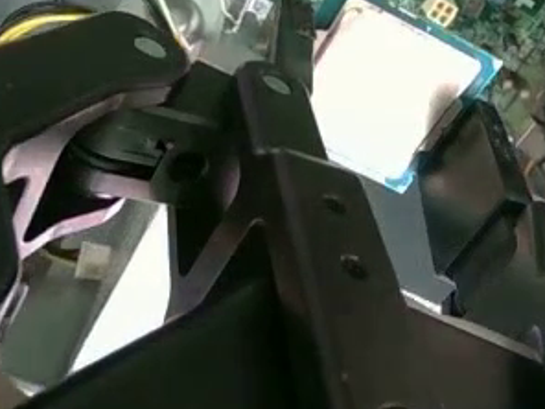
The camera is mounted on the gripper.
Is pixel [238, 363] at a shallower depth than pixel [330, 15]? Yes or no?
yes

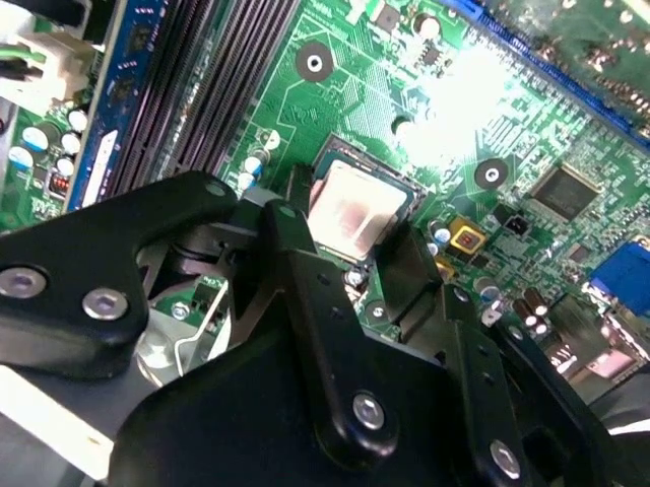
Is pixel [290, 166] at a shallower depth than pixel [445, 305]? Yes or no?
no

